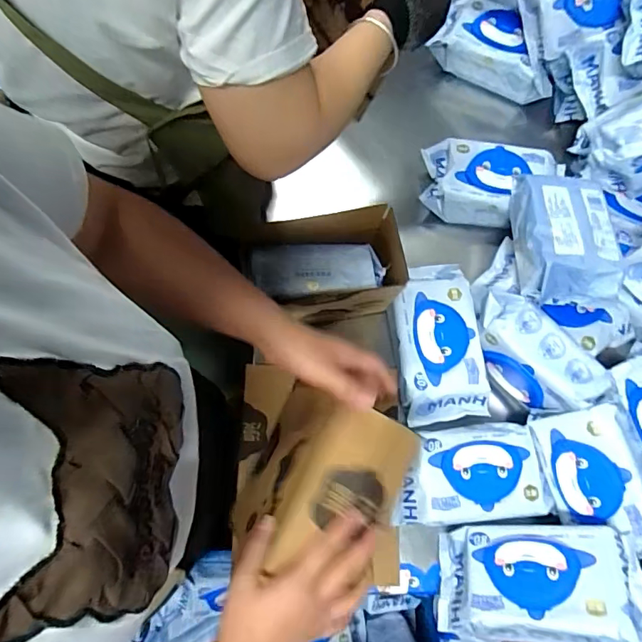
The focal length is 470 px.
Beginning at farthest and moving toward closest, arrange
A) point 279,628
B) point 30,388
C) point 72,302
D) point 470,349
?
point 470,349, point 279,628, point 72,302, point 30,388

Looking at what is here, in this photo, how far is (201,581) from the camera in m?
0.870

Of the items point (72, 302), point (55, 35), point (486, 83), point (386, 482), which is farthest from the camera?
point (486, 83)

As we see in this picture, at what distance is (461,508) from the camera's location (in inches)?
22.15

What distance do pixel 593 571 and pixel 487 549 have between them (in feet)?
0.353

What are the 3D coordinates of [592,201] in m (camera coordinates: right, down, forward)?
(0.348, -0.153, 0.604)

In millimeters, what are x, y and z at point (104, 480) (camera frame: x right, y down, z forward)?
(-115, 84, 250)

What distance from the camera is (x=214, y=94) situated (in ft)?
1.269

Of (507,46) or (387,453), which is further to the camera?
(507,46)

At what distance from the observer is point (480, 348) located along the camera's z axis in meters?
0.623

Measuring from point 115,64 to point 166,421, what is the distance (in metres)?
0.291

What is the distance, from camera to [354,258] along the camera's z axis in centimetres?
59.4

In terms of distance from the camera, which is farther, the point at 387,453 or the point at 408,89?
the point at 408,89

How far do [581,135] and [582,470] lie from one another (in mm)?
483

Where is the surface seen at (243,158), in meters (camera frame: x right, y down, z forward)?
(-0.075, -0.157, 0.455)

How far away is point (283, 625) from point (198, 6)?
486 mm

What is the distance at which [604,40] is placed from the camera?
662 mm

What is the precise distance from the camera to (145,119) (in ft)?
1.504

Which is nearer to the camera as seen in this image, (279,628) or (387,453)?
(279,628)

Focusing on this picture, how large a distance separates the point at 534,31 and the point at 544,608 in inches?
30.45

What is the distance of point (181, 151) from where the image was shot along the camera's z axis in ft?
1.693

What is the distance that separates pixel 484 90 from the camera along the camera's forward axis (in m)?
0.800

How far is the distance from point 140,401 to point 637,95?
777 mm
